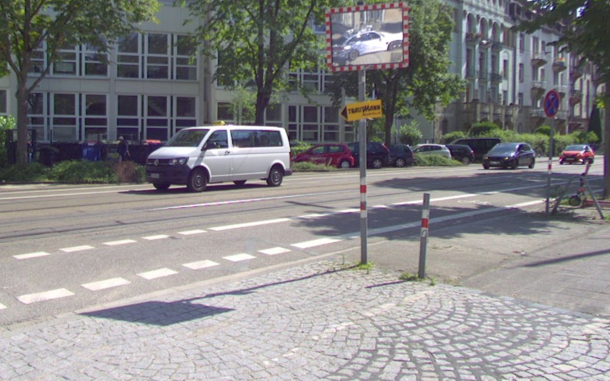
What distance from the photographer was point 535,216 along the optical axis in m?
13.7

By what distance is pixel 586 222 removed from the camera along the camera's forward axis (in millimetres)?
12561

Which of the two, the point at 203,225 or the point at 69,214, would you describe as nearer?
the point at 203,225

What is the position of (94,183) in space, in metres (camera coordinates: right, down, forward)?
(-7.43, -0.21, 19.42)

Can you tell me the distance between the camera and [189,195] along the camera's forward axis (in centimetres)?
1632

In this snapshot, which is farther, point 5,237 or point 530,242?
point 530,242

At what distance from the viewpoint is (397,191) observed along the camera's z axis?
19305mm

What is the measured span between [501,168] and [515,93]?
40105mm

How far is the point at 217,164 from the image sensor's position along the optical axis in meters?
16.7

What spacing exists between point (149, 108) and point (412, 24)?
31.1 meters

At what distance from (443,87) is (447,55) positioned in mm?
27718

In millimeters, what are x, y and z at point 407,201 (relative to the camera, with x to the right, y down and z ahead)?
(2645, 263, 15936)

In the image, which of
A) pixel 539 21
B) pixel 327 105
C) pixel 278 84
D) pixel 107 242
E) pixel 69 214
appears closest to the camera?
pixel 107 242

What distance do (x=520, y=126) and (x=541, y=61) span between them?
9.03 meters

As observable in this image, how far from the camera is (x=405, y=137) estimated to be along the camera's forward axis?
51.4 meters

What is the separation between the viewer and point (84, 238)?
859 centimetres

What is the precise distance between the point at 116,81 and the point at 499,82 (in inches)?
1847

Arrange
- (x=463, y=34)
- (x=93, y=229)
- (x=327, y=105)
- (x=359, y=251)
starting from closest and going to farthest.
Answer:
(x=359, y=251) < (x=93, y=229) < (x=463, y=34) < (x=327, y=105)

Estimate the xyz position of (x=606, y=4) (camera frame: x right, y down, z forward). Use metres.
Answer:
(6.69, -4.11, 13.98)

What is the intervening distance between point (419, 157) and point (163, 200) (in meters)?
30.0

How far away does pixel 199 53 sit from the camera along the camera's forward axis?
113 ft

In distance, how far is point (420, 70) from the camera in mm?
12688

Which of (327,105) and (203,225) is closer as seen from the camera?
(203,225)
